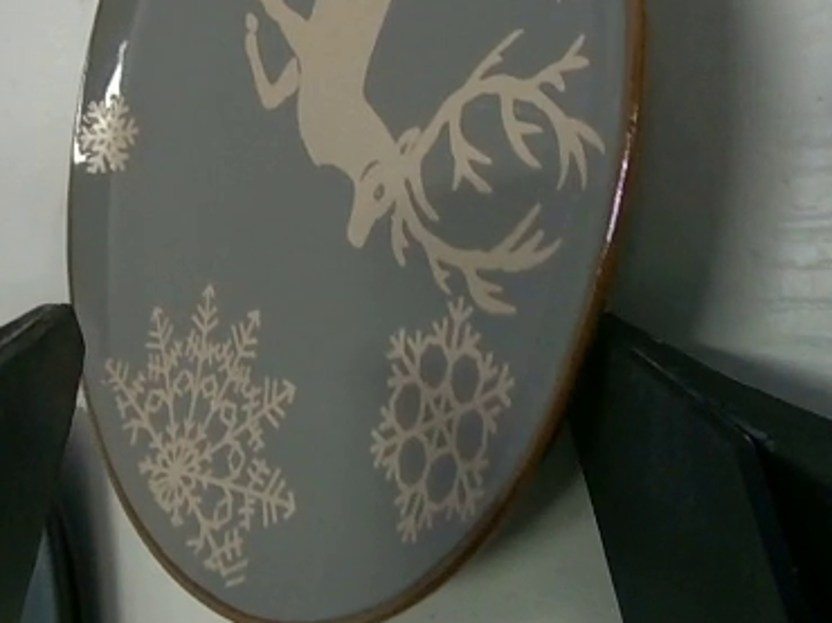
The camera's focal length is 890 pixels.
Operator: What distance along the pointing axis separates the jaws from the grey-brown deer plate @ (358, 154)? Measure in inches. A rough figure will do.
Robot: 2 inches
